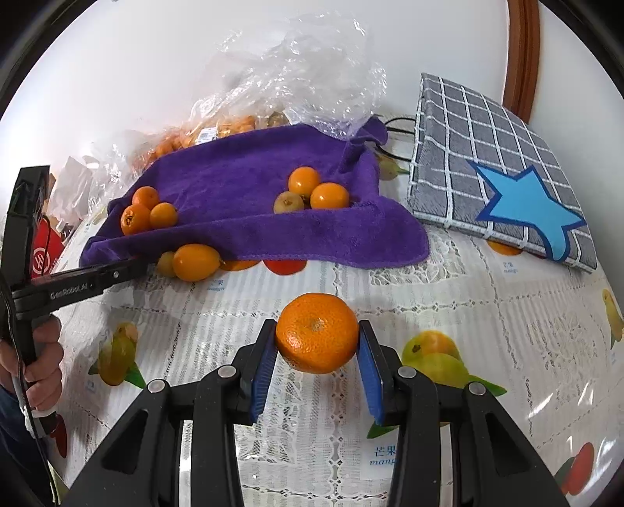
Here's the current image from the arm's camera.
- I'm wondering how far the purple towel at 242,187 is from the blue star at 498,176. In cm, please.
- Approx. 30.0 centimeters
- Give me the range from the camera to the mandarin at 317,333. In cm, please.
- Approx. 10.1 centimeters
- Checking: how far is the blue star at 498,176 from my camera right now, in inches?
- Approx. 8.0 inches
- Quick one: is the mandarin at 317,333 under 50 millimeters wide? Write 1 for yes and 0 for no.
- 1
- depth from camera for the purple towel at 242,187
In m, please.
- Approx. 0.261 meters
